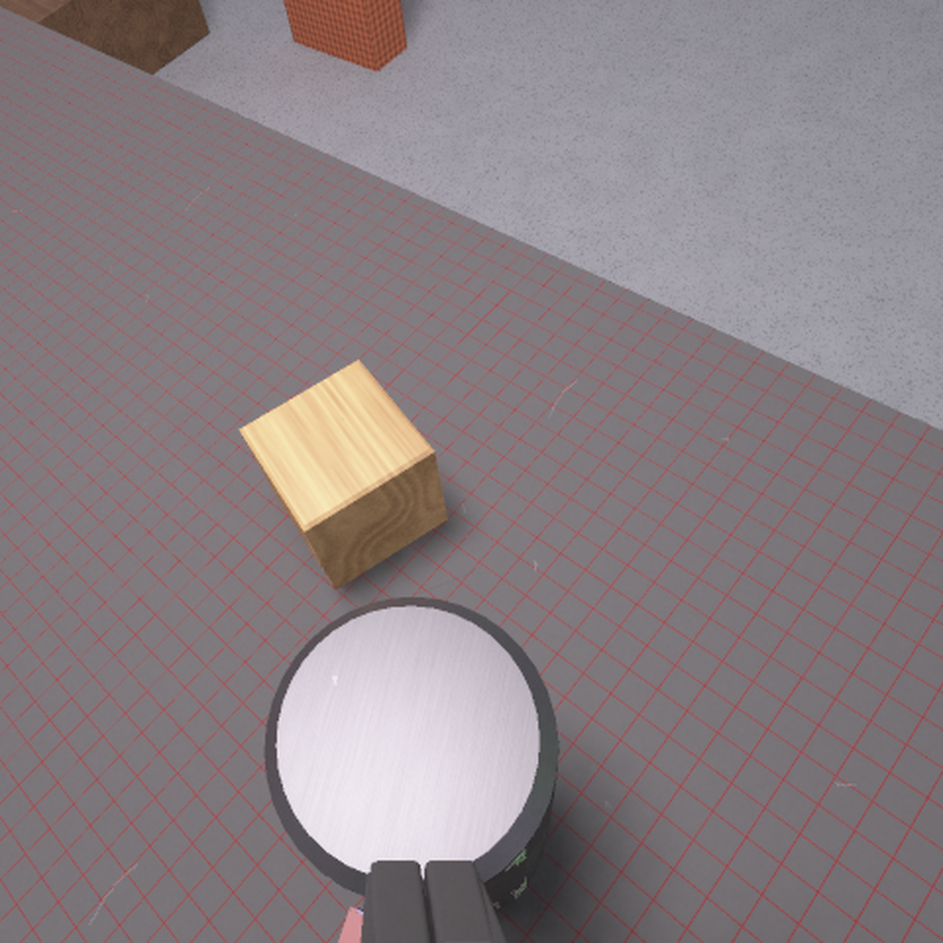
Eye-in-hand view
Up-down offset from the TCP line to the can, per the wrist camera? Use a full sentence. To bring the jaws onto the can vertically in the wrist view, the gripper should travel 0.011 metres up.
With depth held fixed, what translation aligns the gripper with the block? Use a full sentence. You point straight at the block after moving 0.015 metres to the left and 0.064 metres up.
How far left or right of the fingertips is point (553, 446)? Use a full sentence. The TCP must translate sideways to align with point (553, 446), by 0.075 metres to the right.
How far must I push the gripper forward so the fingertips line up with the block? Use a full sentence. Along the tool axis, the block sits beyond the tool tip by 0.158 metres.
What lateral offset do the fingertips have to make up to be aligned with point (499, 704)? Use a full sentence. Measured left/right from the fingertips, point (499, 704) sits 0.020 metres to the right.
